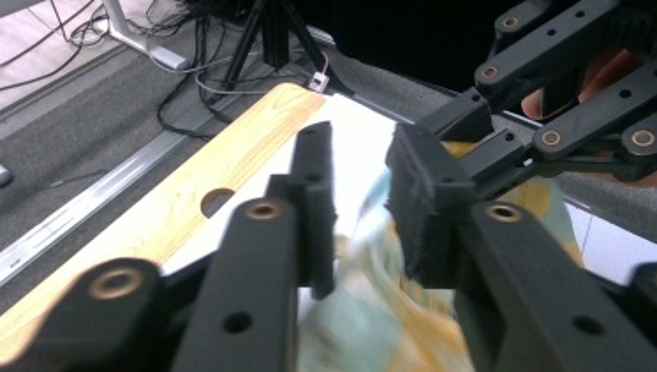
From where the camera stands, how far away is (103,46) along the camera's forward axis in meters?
1.624

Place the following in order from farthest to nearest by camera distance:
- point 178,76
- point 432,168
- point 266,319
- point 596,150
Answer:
point 178,76
point 596,150
point 432,168
point 266,319

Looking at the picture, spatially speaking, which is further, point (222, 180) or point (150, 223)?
point (222, 180)

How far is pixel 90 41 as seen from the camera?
163.6 centimetres

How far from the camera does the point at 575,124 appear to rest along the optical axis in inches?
5.02

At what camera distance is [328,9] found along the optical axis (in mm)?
1481

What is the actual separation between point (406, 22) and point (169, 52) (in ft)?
3.145

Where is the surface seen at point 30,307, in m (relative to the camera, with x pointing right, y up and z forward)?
(-0.304, -0.124, 0.392)

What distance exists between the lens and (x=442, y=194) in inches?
3.14

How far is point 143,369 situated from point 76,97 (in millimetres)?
1694

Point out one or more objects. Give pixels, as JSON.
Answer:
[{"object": "cloth", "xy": [377, 334]}]

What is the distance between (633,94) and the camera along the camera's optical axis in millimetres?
123

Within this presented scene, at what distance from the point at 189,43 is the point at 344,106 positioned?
1.369 metres

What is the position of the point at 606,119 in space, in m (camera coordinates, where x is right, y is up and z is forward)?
(0.092, 0.022, 0.123)

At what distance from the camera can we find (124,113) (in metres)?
1.411

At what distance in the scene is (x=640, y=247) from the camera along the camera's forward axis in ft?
1.508

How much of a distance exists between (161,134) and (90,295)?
56.34 inches

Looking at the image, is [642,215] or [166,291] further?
[642,215]
